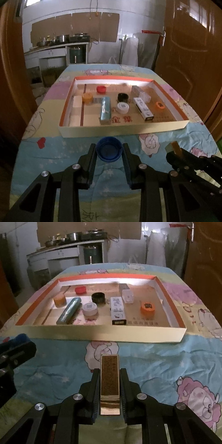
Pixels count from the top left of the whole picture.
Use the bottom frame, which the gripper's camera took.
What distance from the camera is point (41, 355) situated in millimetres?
179

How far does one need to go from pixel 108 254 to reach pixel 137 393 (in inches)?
82.15

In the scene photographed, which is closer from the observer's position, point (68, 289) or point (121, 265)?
point (68, 289)

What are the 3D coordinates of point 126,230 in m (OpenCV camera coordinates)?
(0.233, -1.588, 1.477)

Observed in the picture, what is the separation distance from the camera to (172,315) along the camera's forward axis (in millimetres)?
217

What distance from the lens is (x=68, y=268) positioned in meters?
0.569

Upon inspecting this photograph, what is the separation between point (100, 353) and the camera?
177 millimetres

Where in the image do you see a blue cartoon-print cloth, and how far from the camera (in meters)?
(154, 363), 0.161 meters

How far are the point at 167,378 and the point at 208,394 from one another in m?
0.069

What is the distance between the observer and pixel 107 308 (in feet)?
0.833

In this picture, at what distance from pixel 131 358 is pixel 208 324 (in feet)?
0.663

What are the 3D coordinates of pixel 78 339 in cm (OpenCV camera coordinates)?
(-5.1, 1.0, 19.6)

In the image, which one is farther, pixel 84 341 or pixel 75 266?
pixel 75 266

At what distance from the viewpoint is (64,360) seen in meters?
0.171

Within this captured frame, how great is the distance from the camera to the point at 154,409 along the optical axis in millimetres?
59

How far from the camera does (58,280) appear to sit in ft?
1.139

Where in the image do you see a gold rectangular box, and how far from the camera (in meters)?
(109, 379), 0.100 meters

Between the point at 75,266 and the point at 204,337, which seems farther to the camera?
the point at 75,266

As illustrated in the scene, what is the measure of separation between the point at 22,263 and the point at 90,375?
2860 millimetres
